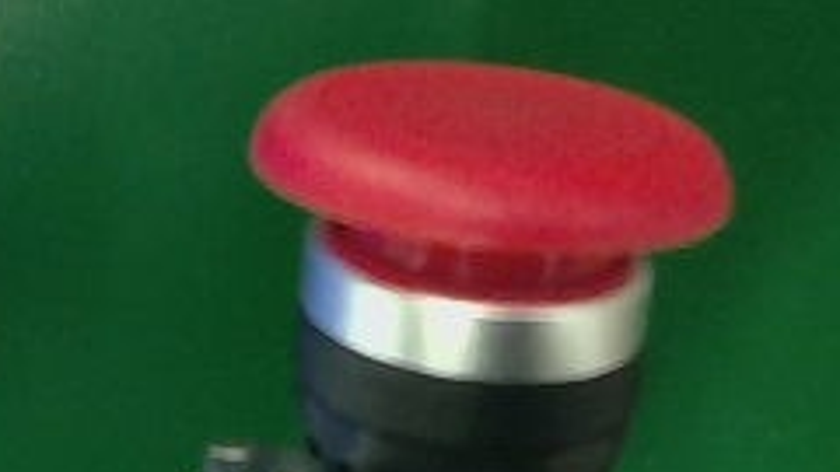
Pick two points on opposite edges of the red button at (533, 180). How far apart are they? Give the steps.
Actual span ≈ 3.7 cm
Edge pixels: (264, 180), (729, 180)
Span in pixels = 729 - 264 = 465 px
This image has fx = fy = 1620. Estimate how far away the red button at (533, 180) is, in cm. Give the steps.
Depth = focal length × actual span / span in pixels = 1620 × 3.7 / 465 = 12.9 cm
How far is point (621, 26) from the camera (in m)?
0.197
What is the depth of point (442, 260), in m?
0.123
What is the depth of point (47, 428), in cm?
20.3
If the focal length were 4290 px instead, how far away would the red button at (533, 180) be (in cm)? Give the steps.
Depth = focal length × actual span / span in pixels = 4290 × 3.7 / 465 = 34.1 cm
